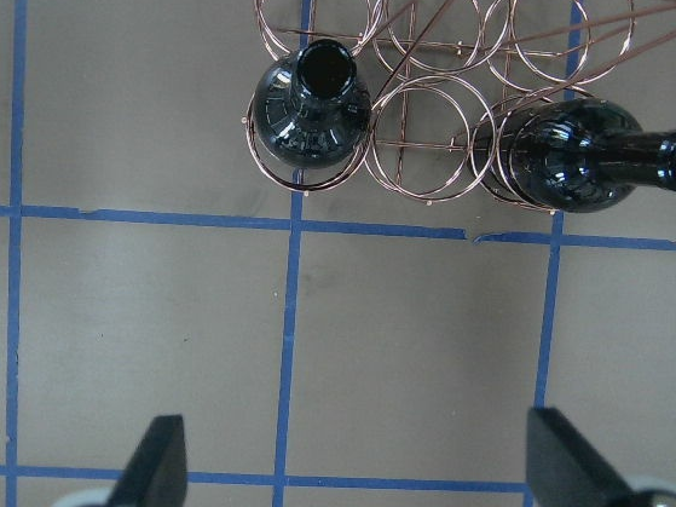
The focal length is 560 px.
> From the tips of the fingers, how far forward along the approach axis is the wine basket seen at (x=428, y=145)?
34.1cm
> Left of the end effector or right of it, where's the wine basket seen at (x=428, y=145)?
right
